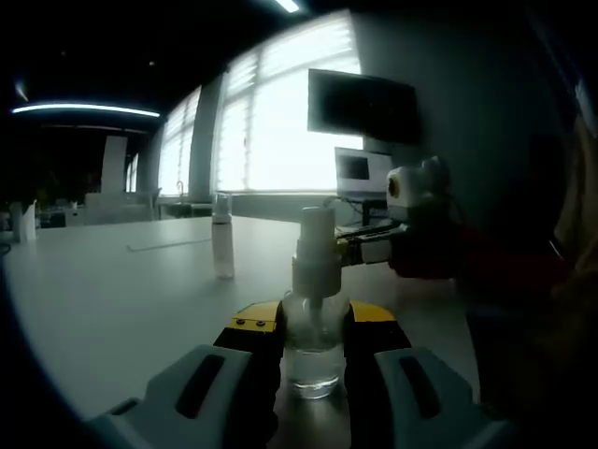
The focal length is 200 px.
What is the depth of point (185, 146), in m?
2.70
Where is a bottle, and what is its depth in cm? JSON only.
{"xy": [316, 308], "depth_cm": 8.1}
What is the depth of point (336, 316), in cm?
8.1
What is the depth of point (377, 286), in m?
0.25
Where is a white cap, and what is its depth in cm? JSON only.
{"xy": [316, 259], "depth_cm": 8.2}
